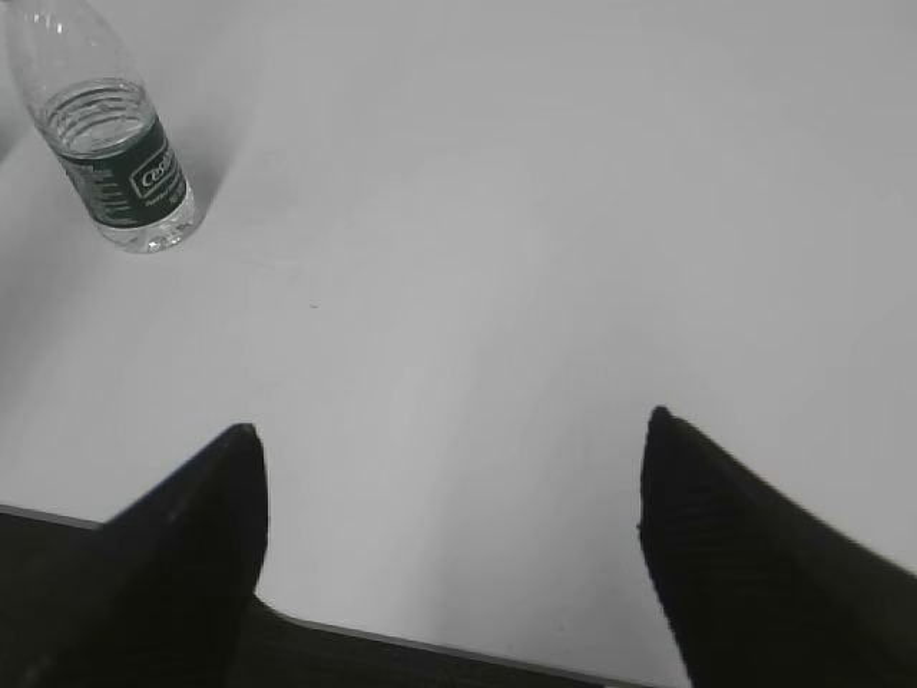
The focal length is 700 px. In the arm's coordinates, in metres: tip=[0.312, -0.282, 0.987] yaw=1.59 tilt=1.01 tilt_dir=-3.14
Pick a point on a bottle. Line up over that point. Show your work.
Bottle: pixel (115, 138)
Going straight down, the gripper lands at: (441, 655)
Gap right in the picture ≈ -0.166 m
Gap up in the picture ≈ 0.236 m
Picture right, in the arm's axes = (cos(yaw), sin(yaw)) = (cos(1.59), sin(1.59)) = (-0.019, 1.000)
Picture up, in the arm's axes = (-sin(yaw), cos(yaw)) = (-1.000, -0.019)
Move = gap right × picture right + gap up × picture up = -0.166 × (-0.019, 1.000) + 0.236 × (-1.000, -0.019) = (-0.233, -0.170) m
Target = tip + move = (0.312, -0.282) + (-0.233, -0.170) = (0.079, -0.452) m
Length of the move = √((-0.233)² + (-0.170)²) = 0.288 m
Lined up before moving (within 0.02 m)? 0.288 ≥ 0.02, so no
